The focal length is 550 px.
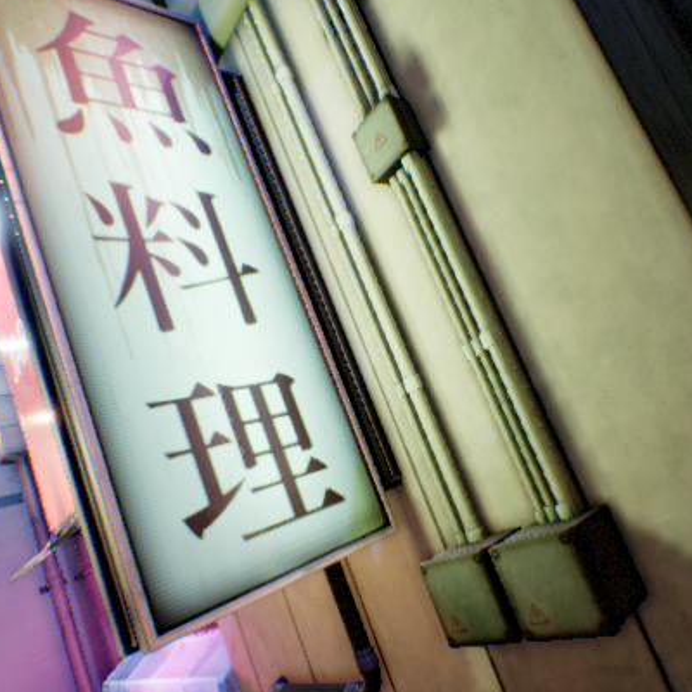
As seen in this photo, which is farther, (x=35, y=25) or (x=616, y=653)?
(x=35, y=25)

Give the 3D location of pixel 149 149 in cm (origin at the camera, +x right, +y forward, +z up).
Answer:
(-102, 308, 102)

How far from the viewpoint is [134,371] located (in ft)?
8.08

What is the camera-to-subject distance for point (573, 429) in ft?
7.93

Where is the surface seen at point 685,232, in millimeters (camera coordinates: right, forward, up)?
(1276, 2031, 418)

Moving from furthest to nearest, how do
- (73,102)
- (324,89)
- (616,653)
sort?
(324,89), (73,102), (616,653)

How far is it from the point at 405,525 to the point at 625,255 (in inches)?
76.5

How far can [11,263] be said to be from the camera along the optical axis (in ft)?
8.73

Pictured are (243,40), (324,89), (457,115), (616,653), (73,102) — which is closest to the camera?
(616,653)

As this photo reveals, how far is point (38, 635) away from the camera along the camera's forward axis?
26.6 feet

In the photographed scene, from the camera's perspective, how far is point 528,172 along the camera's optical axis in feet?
8.14

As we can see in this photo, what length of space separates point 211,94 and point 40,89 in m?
1.01

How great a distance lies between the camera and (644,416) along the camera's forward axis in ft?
7.17

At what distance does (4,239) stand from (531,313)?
8.04 ft

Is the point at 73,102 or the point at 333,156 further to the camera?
the point at 333,156

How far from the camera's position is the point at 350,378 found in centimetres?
348

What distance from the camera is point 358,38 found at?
3002 mm

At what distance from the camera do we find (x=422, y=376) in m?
3.04

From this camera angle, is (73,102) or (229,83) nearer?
(73,102)

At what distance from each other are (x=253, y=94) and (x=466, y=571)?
10.8 feet

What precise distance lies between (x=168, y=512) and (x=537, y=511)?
1.65m

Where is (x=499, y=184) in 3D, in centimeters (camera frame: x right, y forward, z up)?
(72, 260, 74)

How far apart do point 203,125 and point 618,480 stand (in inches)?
116
